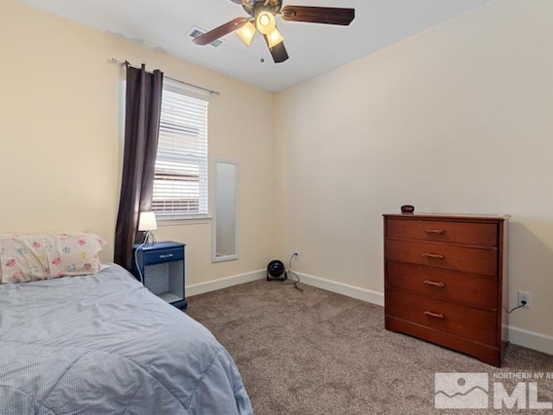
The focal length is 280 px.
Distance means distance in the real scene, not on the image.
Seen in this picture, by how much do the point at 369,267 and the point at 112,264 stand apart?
2.61 meters

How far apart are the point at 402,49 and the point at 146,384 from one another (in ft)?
11.2

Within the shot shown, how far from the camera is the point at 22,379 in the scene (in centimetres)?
84

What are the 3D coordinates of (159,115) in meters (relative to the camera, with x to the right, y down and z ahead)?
(-1.26, -0.98, 2.96)

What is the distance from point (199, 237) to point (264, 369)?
1.96 m

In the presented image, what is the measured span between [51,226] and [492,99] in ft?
12.9

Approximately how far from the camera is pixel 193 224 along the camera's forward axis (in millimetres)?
3397

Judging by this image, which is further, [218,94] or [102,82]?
[218,94]

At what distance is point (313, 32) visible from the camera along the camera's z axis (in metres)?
2.73

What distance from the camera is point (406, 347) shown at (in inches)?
84.0

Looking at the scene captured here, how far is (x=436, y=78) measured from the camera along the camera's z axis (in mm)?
2619

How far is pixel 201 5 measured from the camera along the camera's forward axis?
7.65 feet

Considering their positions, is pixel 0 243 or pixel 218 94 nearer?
pixel 0 243

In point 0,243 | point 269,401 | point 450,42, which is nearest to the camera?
point 269,401

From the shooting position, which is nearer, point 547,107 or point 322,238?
point 547,107

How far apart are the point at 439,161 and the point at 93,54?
3474mm

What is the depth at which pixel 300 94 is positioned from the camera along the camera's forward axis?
12.7ft

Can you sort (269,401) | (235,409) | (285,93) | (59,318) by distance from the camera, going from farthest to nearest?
(285,93), (269,401), (59,318), (235,409)

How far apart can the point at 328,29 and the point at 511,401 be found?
3.11 metres

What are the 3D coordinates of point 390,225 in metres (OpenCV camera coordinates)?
(0.99, 0.16, 2.40)

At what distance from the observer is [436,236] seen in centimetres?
214

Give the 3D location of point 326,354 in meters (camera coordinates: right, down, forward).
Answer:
(0.37, 1.08, 2.04)

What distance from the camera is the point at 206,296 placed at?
3295mm
